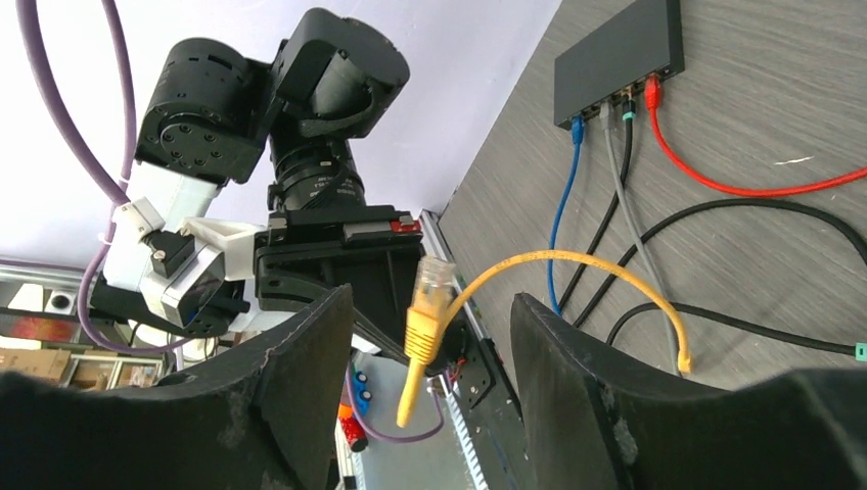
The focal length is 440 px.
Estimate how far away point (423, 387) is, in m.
0.756
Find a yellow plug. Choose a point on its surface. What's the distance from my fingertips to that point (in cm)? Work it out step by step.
Where the fingertips would meet: at (426, 296), depth ≈ 14.9 cm
Yellow plug: at (431, 296), depth ≈ 16.1 cm
Forward = object depth - fingertip depth = 16.1 - 14.9 = 1.2 cm
Right of the fingertips ≈ 0.2 cm
Down from the fingertips ≈ 0.1 cm
Total distance = sqrt(forward^2 + right^2 + down^2) = sqrt(1.2^2 + 0.2^2 + 0.1^2) = 1.2 cm
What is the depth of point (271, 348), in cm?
9.0
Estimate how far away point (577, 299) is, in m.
0.506
